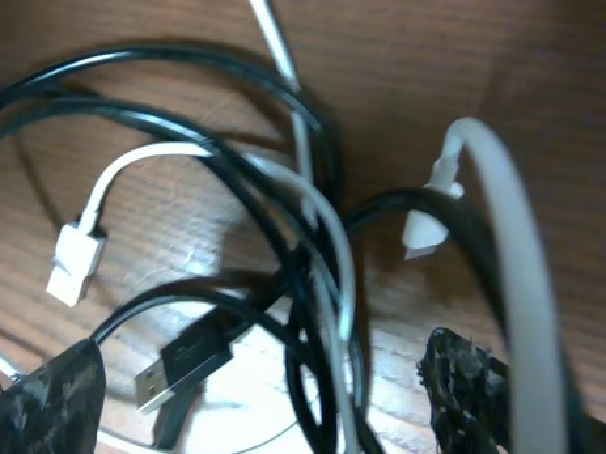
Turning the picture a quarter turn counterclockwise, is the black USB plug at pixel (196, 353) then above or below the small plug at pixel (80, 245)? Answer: above
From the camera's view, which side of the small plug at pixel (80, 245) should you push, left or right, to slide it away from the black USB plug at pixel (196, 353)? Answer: right
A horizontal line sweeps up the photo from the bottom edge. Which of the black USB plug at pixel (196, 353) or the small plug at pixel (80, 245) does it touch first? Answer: the black USB plug
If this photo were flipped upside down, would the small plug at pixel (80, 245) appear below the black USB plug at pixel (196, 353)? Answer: yes
